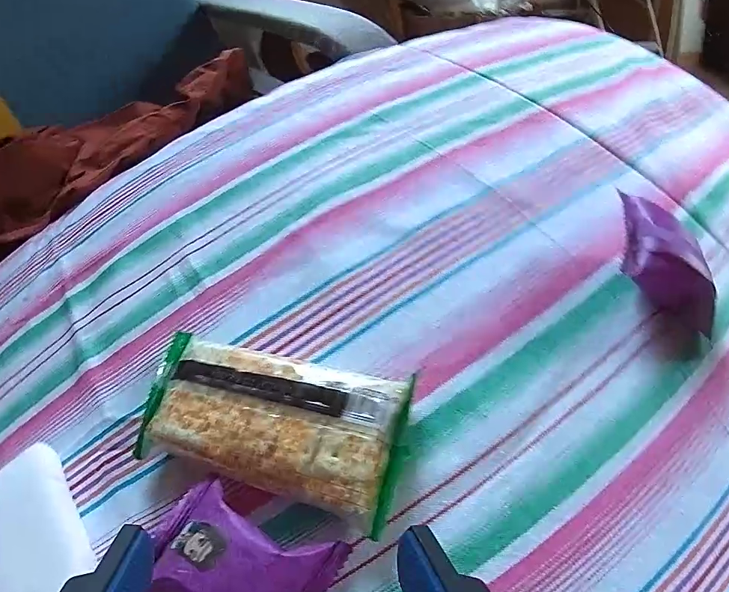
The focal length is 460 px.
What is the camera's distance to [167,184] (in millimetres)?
286

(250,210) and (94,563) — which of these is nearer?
(94,563)

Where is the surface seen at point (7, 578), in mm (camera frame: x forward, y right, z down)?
(121, -147, 111)

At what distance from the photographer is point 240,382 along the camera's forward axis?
0.17m

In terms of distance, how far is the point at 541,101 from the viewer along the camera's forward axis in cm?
29.4

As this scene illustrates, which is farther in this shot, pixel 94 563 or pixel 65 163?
pixel 65 163

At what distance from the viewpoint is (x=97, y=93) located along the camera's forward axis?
65.6 centimetres

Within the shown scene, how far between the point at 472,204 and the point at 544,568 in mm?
171

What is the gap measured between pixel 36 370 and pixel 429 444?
0.21 m

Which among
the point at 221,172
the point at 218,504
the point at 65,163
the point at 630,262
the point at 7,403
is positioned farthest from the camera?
the point at 65,163

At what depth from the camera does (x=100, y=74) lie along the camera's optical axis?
2.103 feet

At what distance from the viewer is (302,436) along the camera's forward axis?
0.483 ft

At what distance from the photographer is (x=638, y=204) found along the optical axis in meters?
0.19

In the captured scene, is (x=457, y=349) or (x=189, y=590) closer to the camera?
(x=189, y=590)

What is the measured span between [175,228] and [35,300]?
0.353 ft

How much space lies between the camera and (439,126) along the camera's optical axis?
0.28 meters

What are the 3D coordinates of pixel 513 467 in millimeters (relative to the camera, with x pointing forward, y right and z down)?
(151, 55, 58)

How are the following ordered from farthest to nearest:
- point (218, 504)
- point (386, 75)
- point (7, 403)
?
point (386, 75)
point (7, 403)
point (218, 504)

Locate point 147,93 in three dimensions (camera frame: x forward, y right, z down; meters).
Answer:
(0.706, -0.357, -0.387)

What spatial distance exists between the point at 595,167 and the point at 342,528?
0.791ft

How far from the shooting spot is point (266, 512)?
152mm

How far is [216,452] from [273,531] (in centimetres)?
3.6

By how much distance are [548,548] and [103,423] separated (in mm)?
196
